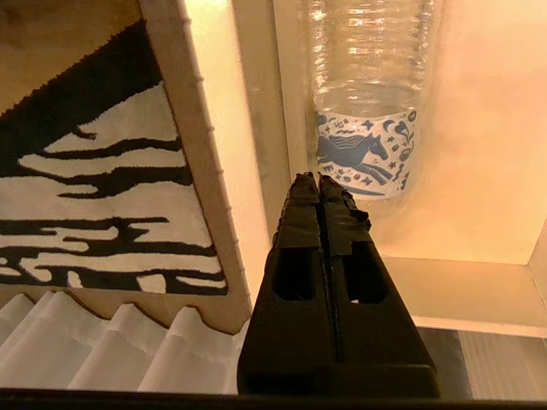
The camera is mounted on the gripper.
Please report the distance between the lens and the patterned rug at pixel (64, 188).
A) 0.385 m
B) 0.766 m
B
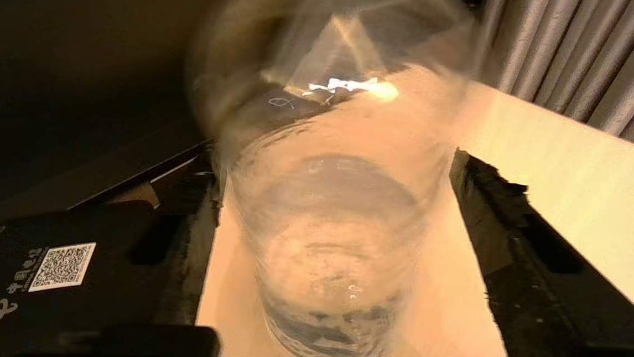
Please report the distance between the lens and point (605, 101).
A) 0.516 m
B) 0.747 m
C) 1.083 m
A
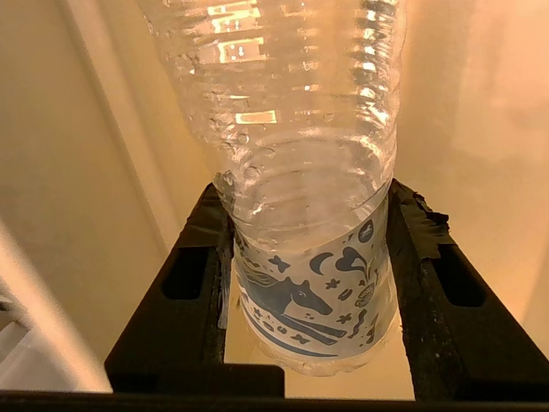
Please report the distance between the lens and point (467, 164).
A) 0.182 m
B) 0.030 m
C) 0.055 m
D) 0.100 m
A
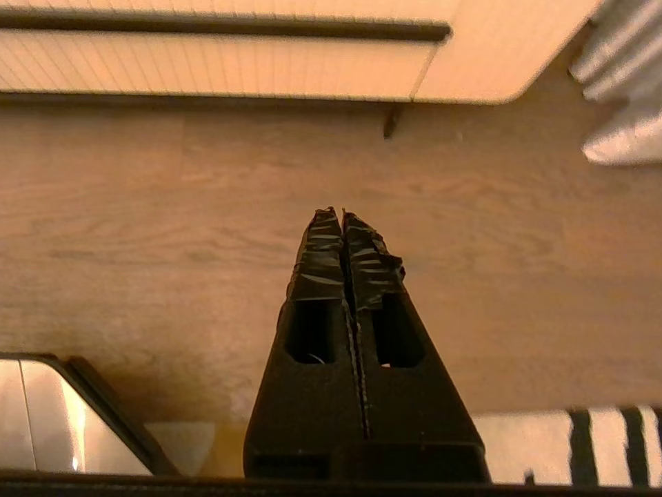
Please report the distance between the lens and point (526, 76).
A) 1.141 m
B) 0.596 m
B
